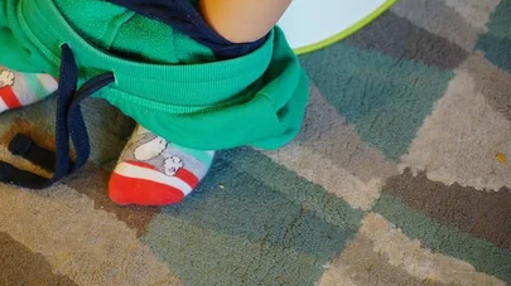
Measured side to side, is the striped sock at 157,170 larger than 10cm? No
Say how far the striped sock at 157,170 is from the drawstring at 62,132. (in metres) 0.065m
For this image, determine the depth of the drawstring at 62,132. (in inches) 30.4in
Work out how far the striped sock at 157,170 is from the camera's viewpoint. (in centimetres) 77.9cm
